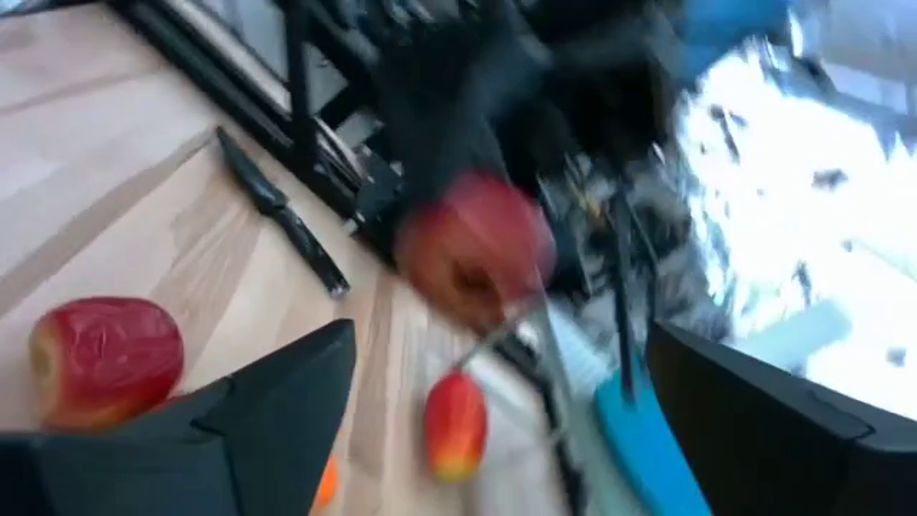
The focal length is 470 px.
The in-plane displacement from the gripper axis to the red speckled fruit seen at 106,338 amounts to 17 cm to the left and 5 cm down.
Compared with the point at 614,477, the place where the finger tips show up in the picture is higher.
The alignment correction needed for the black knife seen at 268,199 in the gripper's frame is 19 cm to the left and 4 cm down.
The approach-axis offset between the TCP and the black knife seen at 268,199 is 33 cm.
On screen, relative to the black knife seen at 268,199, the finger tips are lower.
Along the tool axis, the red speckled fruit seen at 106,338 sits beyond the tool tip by 8 cm.
